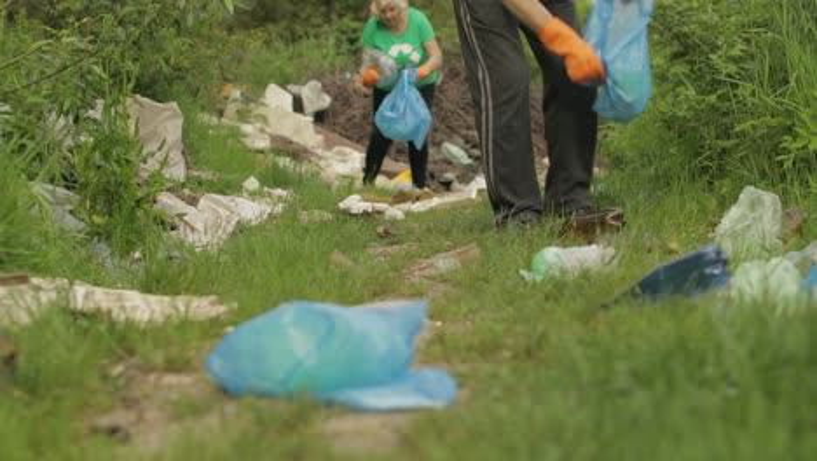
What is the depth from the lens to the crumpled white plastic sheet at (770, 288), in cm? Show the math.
Edges: (731, 275), (814, 298)
Real span across the view ≈ 24.6 cm
Span in the image = √((814 - 731)² + (298 - 275)²) = 86 px
Focal length ≈ 2460 px
Distance = focal length × real span / span in the image = 2460 × 24.6 / 86 = 703.7 cm
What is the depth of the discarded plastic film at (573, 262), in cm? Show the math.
Edges: (519, 271), (615, 256)
Real span across the view ≈ 33.8 cm
Span in the image = √((615 - 519)² + (271 - 256)²) = 97 px
Distance = focal length × real span / span in the image = 2460 × 33.8 / 97 = 857.2 cm
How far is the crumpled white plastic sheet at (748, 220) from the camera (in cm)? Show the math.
Edges: (747, 185), (747, 261)
Real span across the view ≈ 29.3 cm
Span in the image = 261 - 185 = 76 px
Distance = focal length × real span / span in the image = 2460 × 29.3 / 76 = 948.4 cm
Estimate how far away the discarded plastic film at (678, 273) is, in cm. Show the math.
Edges: (613, 302), (726, 254)
Real span across the view ≈ 36.2 cm
Span in the image = √((726 - 613)² + (302 - 254)²) = 123 px
Distance = focal length × real span / span in the image = 2460 × 36.2 / 123 = 724.0 cm
